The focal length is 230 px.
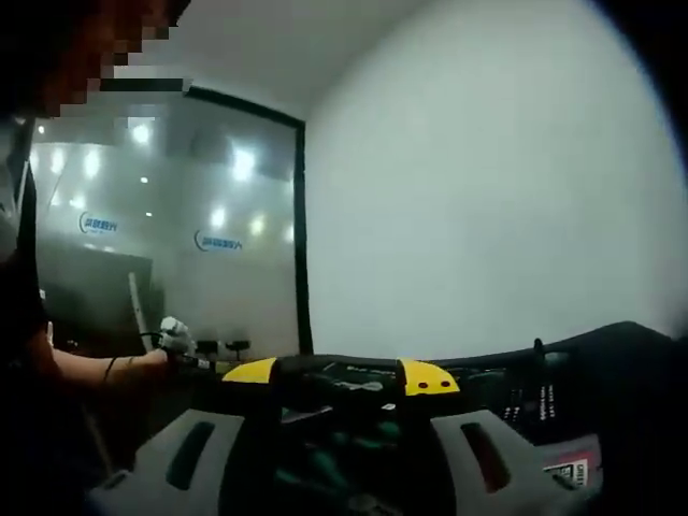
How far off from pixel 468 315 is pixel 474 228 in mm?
239

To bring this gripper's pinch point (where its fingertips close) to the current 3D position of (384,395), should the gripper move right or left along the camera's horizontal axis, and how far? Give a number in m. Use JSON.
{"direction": "right", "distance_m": 0.049}

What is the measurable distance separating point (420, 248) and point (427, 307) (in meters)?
0.184

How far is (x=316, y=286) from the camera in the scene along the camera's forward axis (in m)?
1.103

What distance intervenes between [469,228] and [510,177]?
0.193 m

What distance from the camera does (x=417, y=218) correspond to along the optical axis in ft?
2.301

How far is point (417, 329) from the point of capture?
0.652 m

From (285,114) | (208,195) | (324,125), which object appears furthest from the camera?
(285,114)

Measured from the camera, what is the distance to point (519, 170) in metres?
0.436

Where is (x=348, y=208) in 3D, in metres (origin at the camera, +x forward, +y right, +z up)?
(0.980, 0.030, 0.216)

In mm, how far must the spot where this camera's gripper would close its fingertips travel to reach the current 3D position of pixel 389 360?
614

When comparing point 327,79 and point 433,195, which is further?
point 327,79

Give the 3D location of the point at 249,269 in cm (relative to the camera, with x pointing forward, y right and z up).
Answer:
(102.7, -44.1, -5.8)

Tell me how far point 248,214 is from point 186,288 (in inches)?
19.31

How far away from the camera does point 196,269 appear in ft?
2.824

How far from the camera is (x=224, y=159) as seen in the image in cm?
105.8

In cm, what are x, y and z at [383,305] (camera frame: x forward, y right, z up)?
(77.3, 14.4, -17.0)

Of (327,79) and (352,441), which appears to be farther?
(327,79)

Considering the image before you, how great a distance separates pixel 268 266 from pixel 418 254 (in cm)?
73.1

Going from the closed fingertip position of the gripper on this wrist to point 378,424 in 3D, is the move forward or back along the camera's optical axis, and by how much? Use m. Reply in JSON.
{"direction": "forward", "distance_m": 0.059}

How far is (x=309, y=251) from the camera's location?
1198 mm

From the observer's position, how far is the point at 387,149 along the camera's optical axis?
835mm

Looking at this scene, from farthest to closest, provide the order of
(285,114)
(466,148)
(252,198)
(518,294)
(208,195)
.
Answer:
(285,114) > (252,198) > (208,195) > (466,148) > (518,294)

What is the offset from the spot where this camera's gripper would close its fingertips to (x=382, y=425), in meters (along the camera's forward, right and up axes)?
(0.055, 0.030, -0.115)

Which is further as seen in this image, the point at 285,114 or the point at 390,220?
the point at 285,114

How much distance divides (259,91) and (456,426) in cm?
177.9

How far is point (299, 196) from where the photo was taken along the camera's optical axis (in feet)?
4.261
